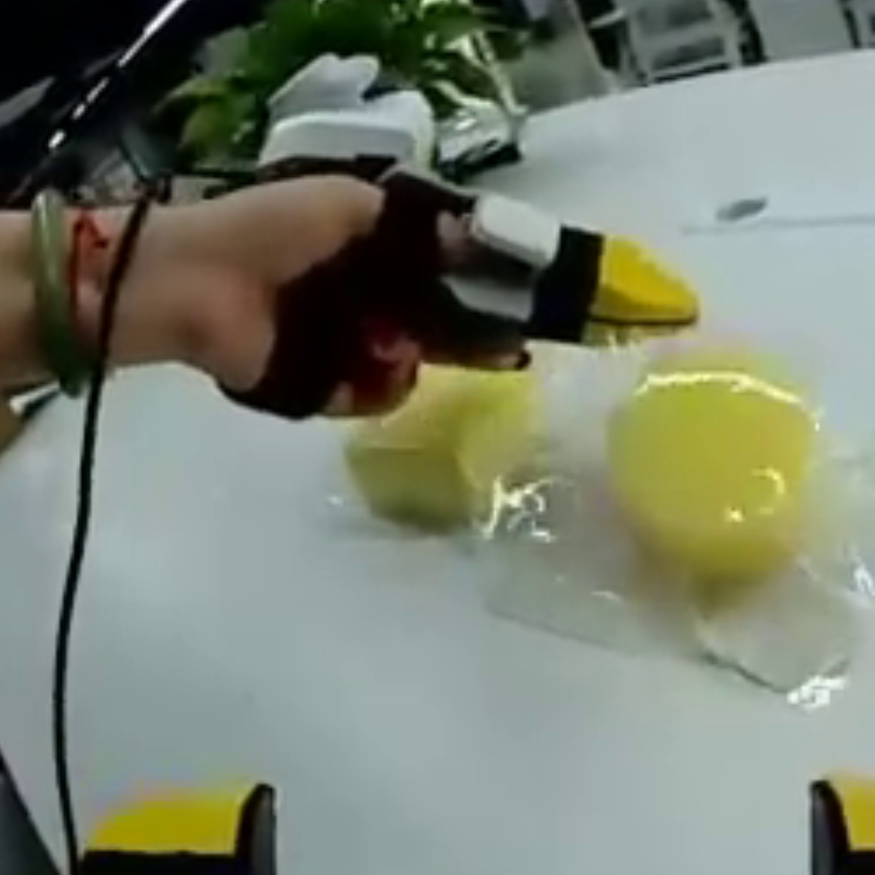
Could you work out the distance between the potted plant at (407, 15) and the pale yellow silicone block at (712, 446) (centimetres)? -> 69.1
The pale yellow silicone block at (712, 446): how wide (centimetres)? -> 7.5
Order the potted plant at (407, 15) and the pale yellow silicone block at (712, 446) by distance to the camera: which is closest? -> pale yellow silicone block
